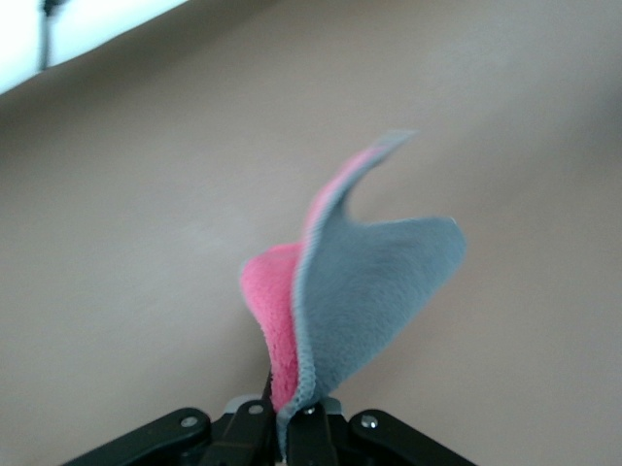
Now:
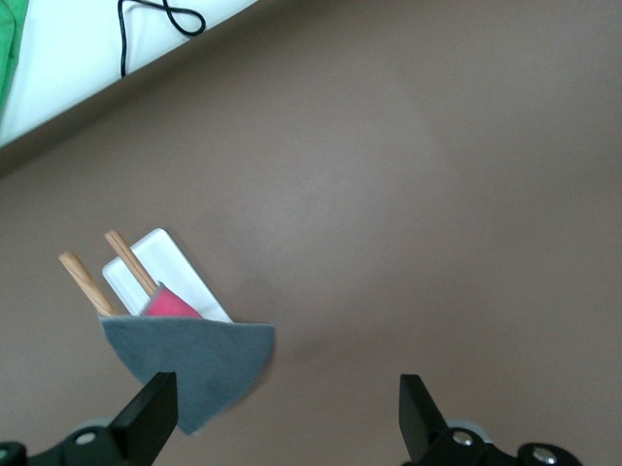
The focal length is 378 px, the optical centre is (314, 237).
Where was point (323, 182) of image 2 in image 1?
[128, 313]
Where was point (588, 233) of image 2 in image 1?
[440, 338]
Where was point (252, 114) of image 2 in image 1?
[28, 234]
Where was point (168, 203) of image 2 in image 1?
out of view
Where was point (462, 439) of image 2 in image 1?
on the gripper
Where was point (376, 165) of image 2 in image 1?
[195, 286]
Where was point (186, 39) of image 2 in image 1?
out of view
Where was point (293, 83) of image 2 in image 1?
[83, 192]
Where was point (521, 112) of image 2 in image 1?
[359, 210]
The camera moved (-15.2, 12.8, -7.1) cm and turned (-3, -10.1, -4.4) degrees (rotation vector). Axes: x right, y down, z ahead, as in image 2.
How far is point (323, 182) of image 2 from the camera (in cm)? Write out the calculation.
In image 1: (128, 313)
Lens distortion: small
Without the rotation = (128, 313) rotated by (3, 10.1, 4.4) degrees = (202, 277)
Disparity in x = 202 - 323 = -121 px
Pixels from centre = 202 - 314 = -112 px
Depth = (focal length * move right - pixels from centre * move ahead) / disparity = (378 * (-15.2) - (-112) * (-7.1)) / (-121) = (-5745.6 - 795.2) / (-121) = -6540.8 / (-121) = 54.1 cm
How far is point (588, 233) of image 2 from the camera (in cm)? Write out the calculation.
In image 1: (440, 338)
Lens distortion: small
Without the rotation = (440, 338) rotated by (3, 10.1, 4.4) degrees = (509, 337)
Disparity in y = 337 - 233 = 104 px
Pixels from centre = 337 - 237 = 100 px
Depth = (focal length * move down - pixels from centre * move ahead) / disparity = (378 * 12.8 - 100 * (-7.1)) / 104 = (4838.4 - (-710)) / 104 = 5548.4 / 104 = 53.3 cm
